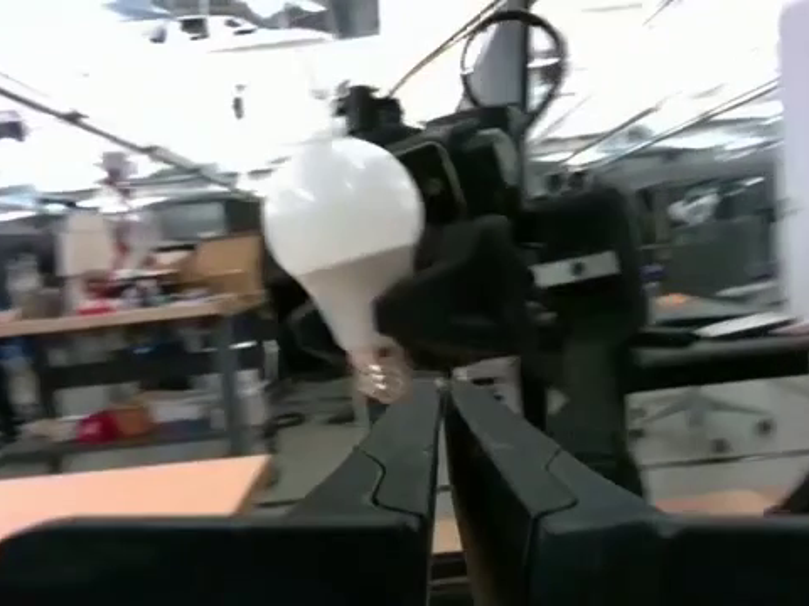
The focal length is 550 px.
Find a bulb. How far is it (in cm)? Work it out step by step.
Location: (339, 211)
Opposite edges: (277, 261), (406, 272)
Apparent size = sqrt((406 - 277)^2 + (272 - 261)^2) = 129 px
Physical size ≈ 4.5 cm
Depth = focal length * physical size / apparent size = 550 * 4.5 / 129 = 19.2 cm
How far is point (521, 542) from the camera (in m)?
0.063
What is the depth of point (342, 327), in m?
0.195
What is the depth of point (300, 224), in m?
0.182
